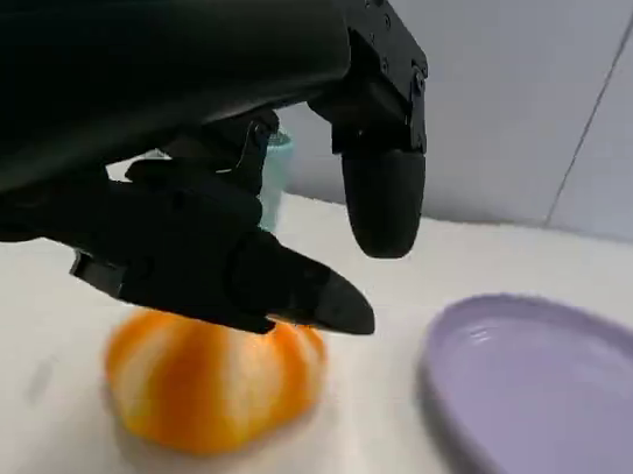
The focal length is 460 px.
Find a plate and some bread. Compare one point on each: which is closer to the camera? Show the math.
Plate: at (572, 393), depth ≈ 29.6 cm
Bread: at (212, 387), depth ≈ 22.2 cm
Comparison: 22.2 < 29.6
Closer to the camera: bread
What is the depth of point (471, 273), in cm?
44.1
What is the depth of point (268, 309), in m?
0.10
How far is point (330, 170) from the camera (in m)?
0.58
